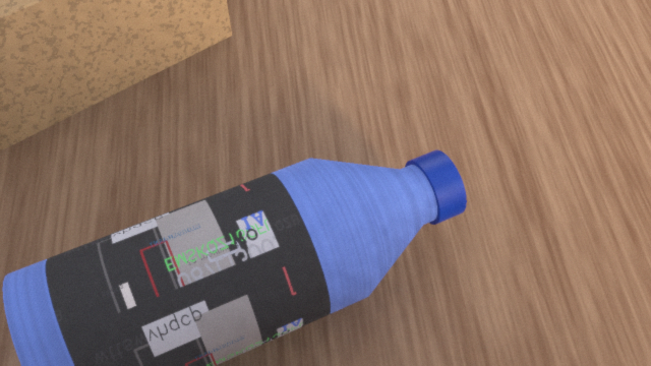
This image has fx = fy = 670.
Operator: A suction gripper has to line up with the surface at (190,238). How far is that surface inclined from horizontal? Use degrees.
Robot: About 4 deg
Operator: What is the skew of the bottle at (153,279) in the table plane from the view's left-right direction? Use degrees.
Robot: About 25 deg
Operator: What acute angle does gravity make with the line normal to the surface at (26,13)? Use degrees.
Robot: About 89 deg
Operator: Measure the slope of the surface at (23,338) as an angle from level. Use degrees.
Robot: About 18 deg
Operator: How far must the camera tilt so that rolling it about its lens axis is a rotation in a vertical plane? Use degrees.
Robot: About 55 deg
